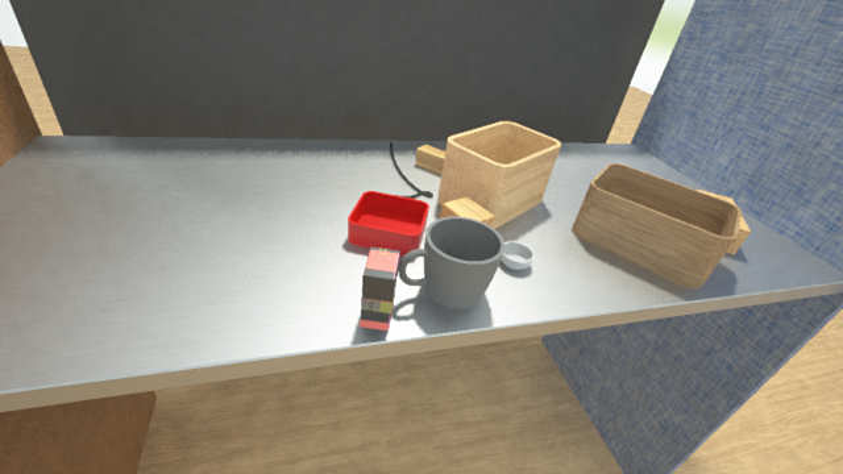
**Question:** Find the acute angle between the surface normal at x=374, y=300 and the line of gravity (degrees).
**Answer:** 90

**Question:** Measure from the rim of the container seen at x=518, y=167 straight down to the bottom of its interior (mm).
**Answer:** 109

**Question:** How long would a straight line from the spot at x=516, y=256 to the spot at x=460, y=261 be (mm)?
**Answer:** 190

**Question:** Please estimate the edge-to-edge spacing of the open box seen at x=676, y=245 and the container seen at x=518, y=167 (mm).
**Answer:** 78

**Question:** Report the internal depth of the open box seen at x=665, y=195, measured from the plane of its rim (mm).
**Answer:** 90

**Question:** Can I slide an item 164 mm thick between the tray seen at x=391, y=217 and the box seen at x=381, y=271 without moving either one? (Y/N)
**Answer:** N

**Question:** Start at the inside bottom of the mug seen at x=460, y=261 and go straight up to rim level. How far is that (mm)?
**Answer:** 80

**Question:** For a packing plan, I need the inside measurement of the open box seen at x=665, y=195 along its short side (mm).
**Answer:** 139

